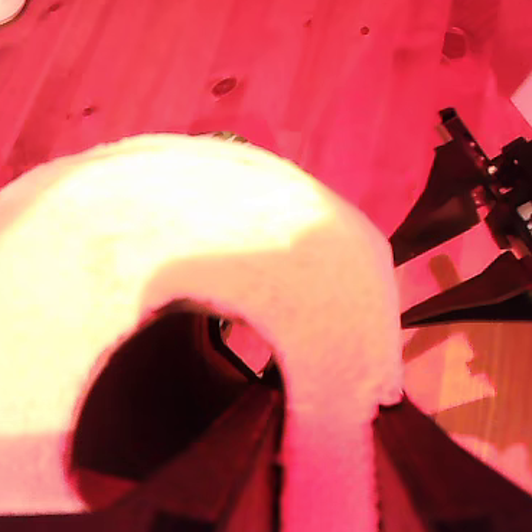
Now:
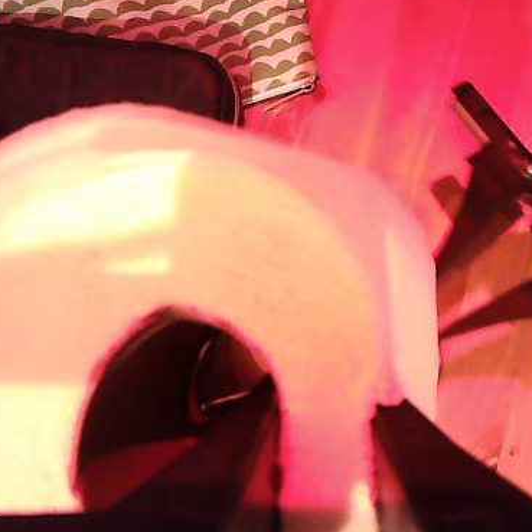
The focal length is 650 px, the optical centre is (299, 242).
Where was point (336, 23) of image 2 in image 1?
hidden
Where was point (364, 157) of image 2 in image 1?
hidden
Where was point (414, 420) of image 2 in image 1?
on the gripper
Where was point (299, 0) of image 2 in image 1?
hidden
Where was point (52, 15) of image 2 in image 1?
hidden
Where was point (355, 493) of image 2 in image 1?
moved
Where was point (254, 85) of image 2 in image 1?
hidden
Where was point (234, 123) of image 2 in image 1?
hidden
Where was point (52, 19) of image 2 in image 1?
hidden
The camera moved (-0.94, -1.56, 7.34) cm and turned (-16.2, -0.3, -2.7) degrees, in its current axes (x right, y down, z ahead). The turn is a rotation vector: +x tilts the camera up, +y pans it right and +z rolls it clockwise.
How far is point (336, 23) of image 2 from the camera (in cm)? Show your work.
Match in image 1: hidden, so can't triangulate
Estimated depth ≈ 47.2 cm
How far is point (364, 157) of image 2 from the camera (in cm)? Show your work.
Match in image 1: hidden, so can't triangulate
Estimated depth ≈ 45.1 cm
